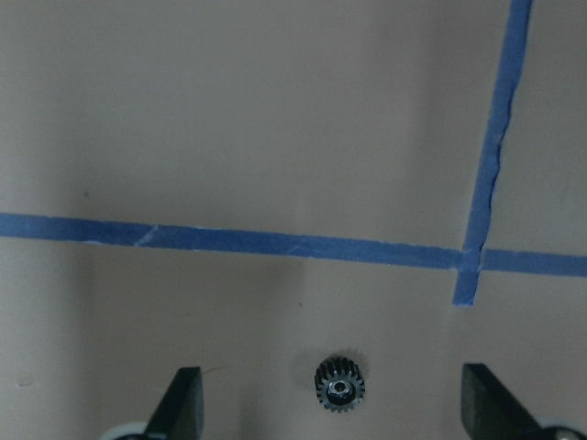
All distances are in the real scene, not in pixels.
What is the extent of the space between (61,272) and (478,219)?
0.582ft

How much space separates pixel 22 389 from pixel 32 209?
0.08m

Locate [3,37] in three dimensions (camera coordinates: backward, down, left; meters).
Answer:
(-0.157, -0.069, 0.109)

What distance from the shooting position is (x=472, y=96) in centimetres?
17.1

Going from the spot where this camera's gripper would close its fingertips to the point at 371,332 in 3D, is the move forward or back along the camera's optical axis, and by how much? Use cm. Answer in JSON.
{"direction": "forward", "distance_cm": 3.1}

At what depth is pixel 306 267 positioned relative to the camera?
183mm

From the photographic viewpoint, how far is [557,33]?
167 mm

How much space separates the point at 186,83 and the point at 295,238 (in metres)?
0.07

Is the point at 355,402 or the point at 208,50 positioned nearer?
the point at 208,50

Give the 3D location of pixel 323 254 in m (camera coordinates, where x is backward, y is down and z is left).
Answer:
(-0.182, 0.014, -0.012)

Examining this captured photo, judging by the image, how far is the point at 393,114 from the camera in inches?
6.71

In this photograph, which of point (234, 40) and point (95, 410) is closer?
point (234, 40)

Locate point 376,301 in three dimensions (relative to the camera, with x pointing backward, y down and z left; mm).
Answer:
(-188, 35, -36)

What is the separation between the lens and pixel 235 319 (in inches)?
7.35

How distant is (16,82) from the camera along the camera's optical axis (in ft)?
0.53

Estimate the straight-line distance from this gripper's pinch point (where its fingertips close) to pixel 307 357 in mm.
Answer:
33

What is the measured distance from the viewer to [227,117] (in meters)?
0.17

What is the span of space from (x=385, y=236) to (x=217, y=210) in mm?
72

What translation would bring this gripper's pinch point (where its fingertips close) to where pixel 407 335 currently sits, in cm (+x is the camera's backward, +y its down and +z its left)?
(-3.3, -0.6, -3.8)

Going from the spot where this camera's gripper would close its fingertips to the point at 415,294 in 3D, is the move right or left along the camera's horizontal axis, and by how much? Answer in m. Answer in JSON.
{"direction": "right", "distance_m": 0.040}

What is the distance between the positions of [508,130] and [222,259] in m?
0.13

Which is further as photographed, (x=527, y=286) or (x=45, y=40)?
(x=527, y=286)

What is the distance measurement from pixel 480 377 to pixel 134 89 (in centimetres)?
15.8

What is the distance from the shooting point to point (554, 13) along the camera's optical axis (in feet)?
0.54

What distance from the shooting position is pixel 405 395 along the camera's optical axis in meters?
0.20
